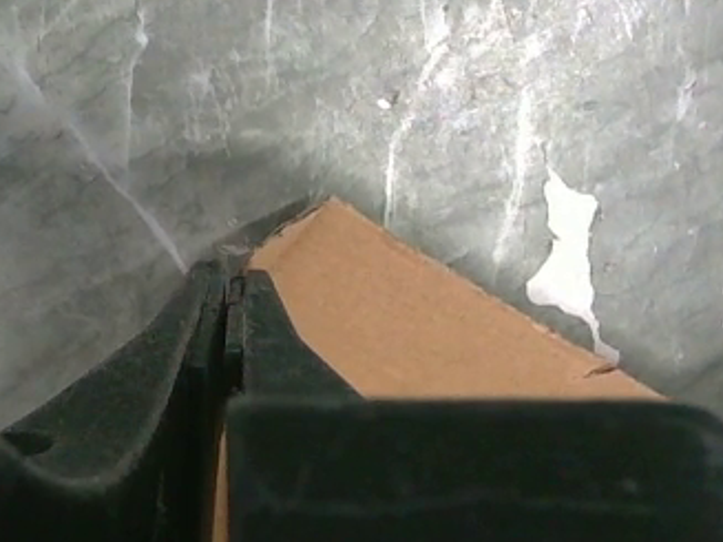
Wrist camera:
What's the distance from my viewpoint to the spot at pixel 436,355?
Roughly 0.200 meters.
Okay, how far behind the spot at pixel 149,490 does the spot at pixel 9,91 sit?
Roughly 0.099 meters.
From the camera, how far is the spot at pixel 520,111?
Roughly 0.184 meters.
